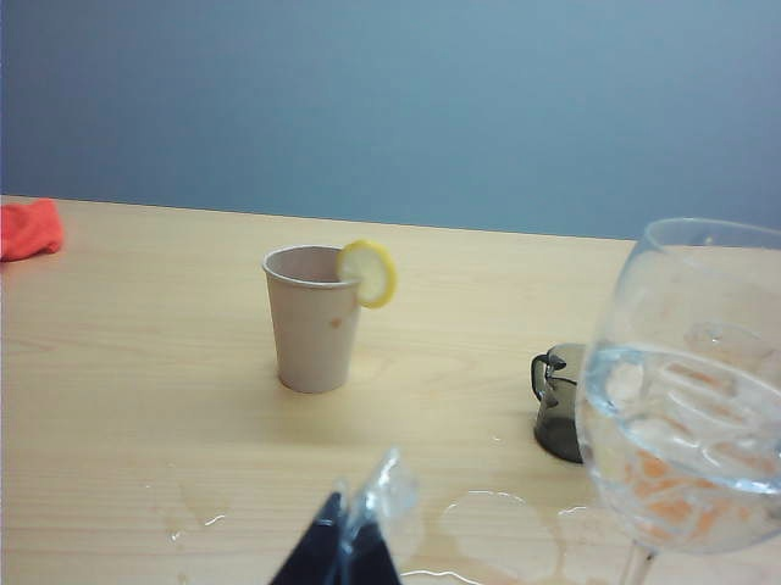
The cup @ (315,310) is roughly 0.06m across.
